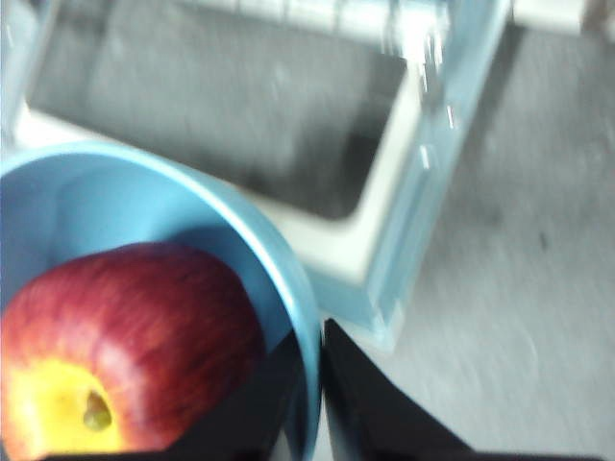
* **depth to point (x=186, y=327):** 0.10 meters.
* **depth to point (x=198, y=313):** 0.11 meters.
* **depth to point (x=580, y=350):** 0.21 meters.
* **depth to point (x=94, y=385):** 0.10 meters.
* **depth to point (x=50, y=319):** 0.10 meters.
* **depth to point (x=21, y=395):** 0.11 meters.
